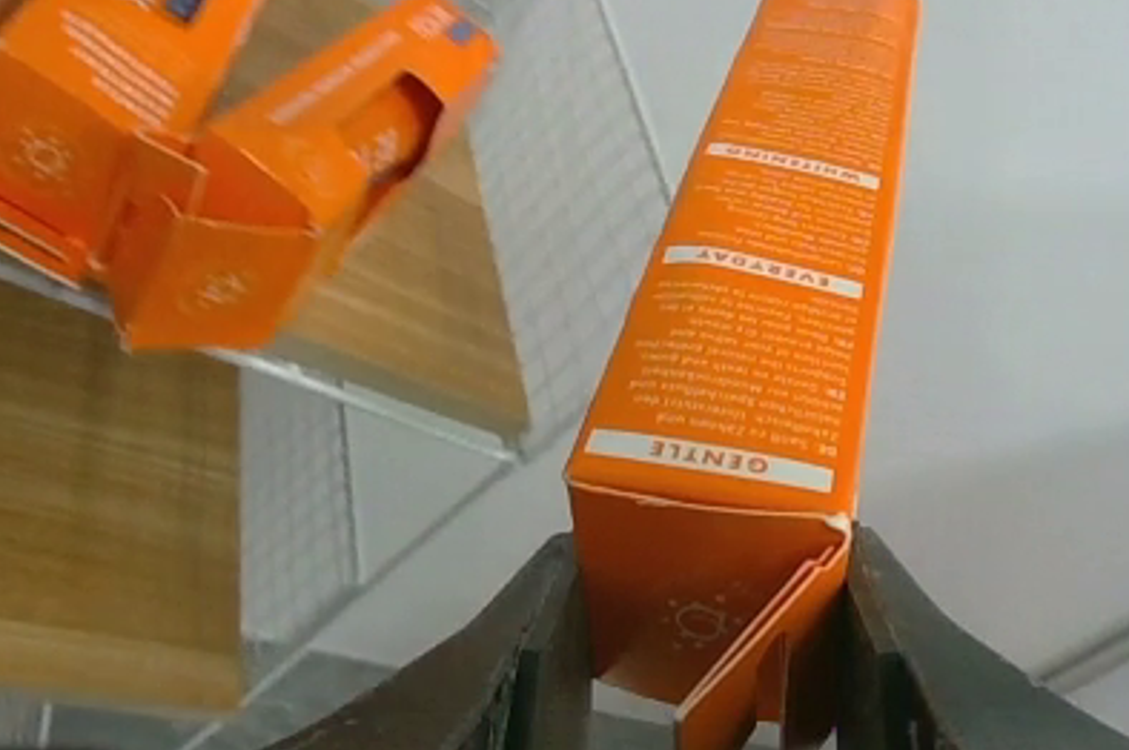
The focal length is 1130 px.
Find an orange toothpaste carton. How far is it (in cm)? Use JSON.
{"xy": [720, 447], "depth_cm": 12.6}
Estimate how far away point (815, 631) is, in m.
0.13
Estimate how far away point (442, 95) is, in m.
0.32
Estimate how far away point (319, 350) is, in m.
0.28
